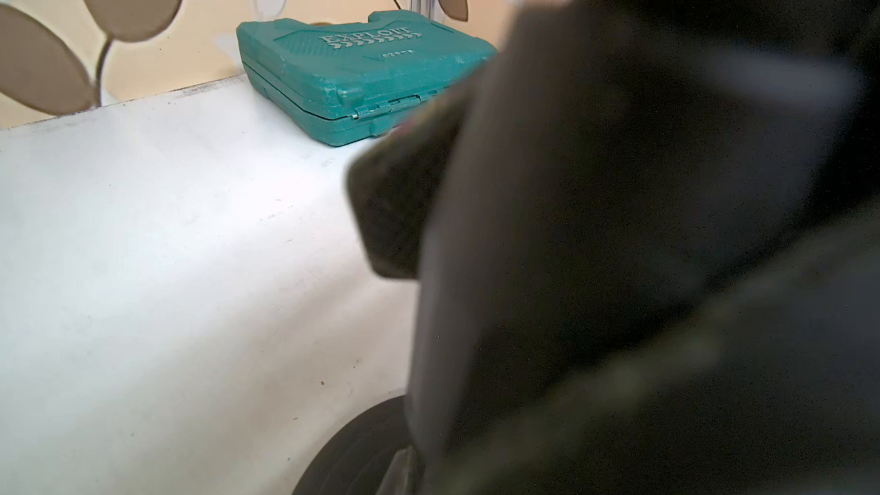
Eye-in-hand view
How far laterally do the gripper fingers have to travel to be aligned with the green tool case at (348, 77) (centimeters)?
8.8 centimeters left, approximately.
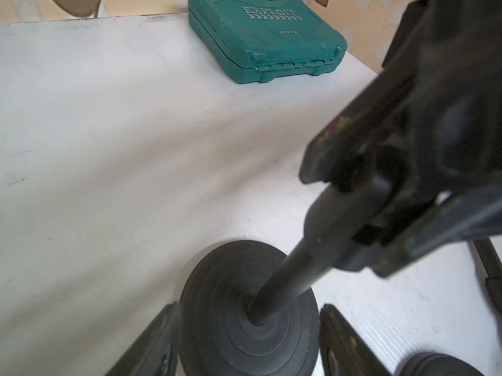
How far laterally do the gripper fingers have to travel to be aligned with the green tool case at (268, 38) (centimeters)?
2.6 centimeters right, approximately.
